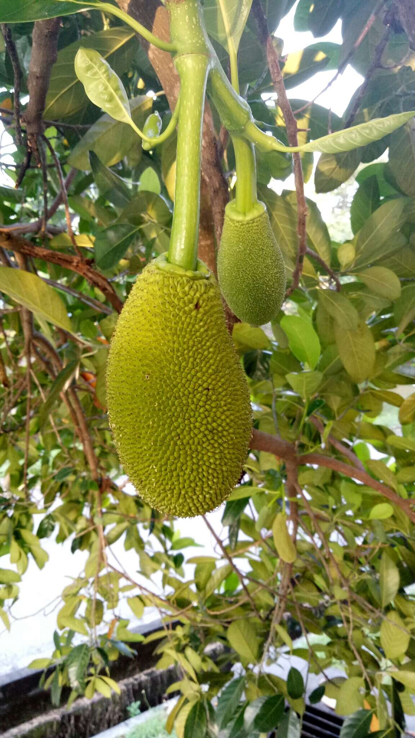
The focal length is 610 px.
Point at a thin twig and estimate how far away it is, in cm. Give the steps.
Pixel: (64, 196)
Opposite edges: (43, 134), (82, 259)
Span in pixels = √((82 − 43)² + (259 − 134)²) = 131 px
Real span ≈ 21.8 cm
Depth = focal length × real span / span in pixels = 610 × 21.8 / 131 = 101.5 cm
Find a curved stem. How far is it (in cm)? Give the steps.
Pixel: (188, 160)
Opposite edges: (184, 268), (194, 54)
Span in pixels = √((194 − 184)² + (268 − 54)²) = 214 px
Real span ≈ 18.8 cm
Depth = focal length × real span / span in pixels = 610 × 18.8 / 214 = 53.6 cm
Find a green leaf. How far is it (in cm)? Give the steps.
Pixel: (67, 78)
Opposite edges: (43, 111), (131, 28)
Span in pixels = √((131 − 43)² + (111 − 28)²) = 121 px
Real span ≈ 16.3 cm
Depth = focal length × real span / span in pixels = 610 × 16.3 / 121 = 82.2 cm
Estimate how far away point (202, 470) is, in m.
0.620
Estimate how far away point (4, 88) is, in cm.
101.5
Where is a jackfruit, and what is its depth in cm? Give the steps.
Pixel: (177, 392)
Opposite edges: (164, 254), (188, 516)
Span in pixels = √((188 − 164)² + (516 − 254)²) = 263 px
Real span ≈ 26.5 cm
Depth = focal length × real span / span in pixels = 610 × 26.5 / 263 = 61.5 cm
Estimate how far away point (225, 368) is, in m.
0.623
